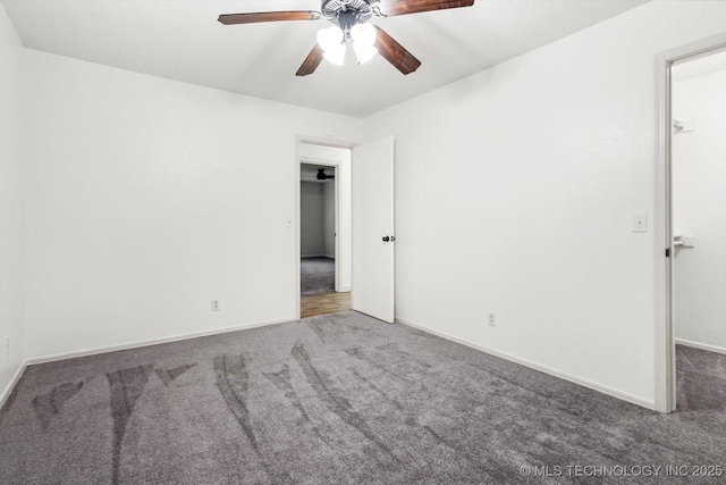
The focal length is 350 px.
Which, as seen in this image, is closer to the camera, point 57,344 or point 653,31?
point 653,31

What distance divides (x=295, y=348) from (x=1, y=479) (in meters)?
2.00

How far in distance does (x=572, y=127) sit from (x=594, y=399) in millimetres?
1912

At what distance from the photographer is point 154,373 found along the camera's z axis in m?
2.76

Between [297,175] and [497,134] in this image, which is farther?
[297,175]

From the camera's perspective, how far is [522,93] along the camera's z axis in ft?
9.64

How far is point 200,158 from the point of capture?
144 inches

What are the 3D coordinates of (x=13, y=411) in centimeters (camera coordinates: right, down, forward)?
(-216, 104, 219)

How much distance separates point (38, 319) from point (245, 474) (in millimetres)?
2558

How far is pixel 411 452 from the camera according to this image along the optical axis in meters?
1.80

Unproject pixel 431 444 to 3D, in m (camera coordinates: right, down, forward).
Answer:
(0.36, 1.06, 1.87)

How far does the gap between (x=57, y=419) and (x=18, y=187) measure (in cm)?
183

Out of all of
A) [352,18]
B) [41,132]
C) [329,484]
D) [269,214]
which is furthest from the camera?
[269,214]

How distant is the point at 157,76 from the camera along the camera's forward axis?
3.42 m

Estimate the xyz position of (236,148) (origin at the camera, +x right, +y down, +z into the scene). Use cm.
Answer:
(-138, -103, 388)

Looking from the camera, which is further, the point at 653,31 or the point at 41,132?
the point at 41,132

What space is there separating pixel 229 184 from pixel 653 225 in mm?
3689

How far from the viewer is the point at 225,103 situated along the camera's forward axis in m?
3.81

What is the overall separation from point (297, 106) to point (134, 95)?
5.51ft

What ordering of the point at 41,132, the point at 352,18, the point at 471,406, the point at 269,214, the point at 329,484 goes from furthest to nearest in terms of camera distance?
the point at 269,214 > the point at 41,132 > the point at 471,406 > the point at 352,18 > the point at 329,484

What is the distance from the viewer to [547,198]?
2797mm

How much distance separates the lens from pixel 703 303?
334 cm

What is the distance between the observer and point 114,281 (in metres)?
3.25
